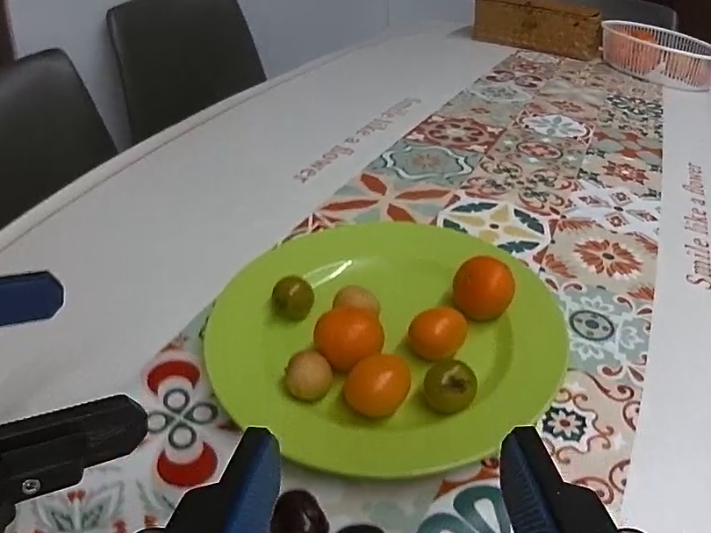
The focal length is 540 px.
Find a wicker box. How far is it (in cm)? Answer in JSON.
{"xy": [512, 19], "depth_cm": 97.4}
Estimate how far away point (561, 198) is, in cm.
49.4
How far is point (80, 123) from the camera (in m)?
0.830
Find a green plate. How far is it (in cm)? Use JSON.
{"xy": [409, 265], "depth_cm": 38.9}
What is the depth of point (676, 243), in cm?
43.9
